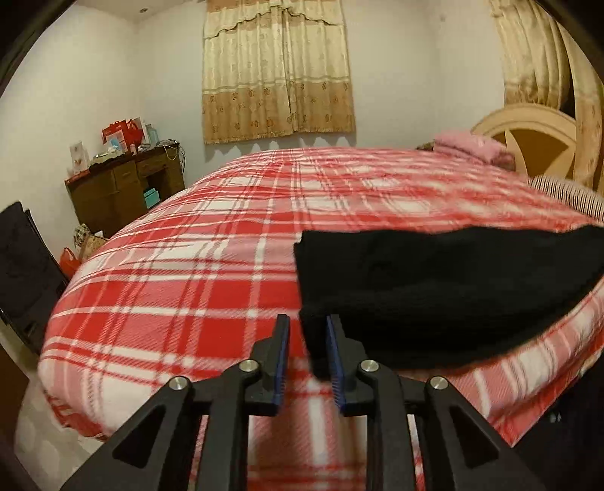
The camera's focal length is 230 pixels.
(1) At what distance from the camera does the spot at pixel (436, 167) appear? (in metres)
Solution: 0.760m, roughly.
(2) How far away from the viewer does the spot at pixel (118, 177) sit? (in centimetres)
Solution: Looks like 114.4cm.
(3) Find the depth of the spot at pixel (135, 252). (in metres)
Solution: About 0.216m.
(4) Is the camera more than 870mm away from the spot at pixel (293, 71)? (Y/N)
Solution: Y
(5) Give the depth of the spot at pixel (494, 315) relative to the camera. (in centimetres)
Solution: Close to 10.1cm.
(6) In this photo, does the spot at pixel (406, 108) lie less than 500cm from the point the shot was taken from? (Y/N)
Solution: Y
